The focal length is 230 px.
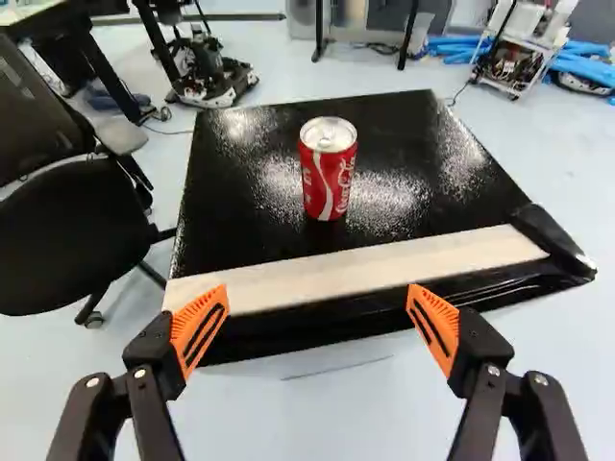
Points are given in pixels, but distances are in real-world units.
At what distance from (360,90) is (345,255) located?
7.570 feet

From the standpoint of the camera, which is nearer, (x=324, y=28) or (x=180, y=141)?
(x=180, y=141)

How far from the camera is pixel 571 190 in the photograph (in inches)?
56.14

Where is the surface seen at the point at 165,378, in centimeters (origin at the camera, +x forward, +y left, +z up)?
(11.1, 7.4, -6.8)

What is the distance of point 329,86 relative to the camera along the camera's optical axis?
2.104 metres

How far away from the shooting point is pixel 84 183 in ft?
2.485

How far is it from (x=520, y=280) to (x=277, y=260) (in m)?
0.270

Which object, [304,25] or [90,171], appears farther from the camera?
[304,25]

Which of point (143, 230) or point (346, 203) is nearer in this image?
point (346, 203)

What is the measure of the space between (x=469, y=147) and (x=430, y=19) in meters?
2.953

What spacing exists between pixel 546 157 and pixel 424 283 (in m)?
2.134

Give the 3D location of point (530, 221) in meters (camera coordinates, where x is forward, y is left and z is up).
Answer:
(0.274, -0.260, 0.024)

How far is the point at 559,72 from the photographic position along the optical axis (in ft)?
6.946

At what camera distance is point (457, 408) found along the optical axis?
843mm

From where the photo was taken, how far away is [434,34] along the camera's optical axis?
7.948ft

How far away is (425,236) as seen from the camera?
27.6 centimetres

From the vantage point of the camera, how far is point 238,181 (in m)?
0.323

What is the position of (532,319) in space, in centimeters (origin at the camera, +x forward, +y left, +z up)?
(101.4, -97.4, -35.3)

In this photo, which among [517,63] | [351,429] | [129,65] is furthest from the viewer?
[129,65]

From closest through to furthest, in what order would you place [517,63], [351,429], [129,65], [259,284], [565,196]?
[259,284]
[351,429]
[565,196]
[517,63]
[129,65]

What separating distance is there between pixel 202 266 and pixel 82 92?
3.112 m

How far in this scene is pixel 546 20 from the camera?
171.3 centimetres

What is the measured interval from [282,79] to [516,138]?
2.045m
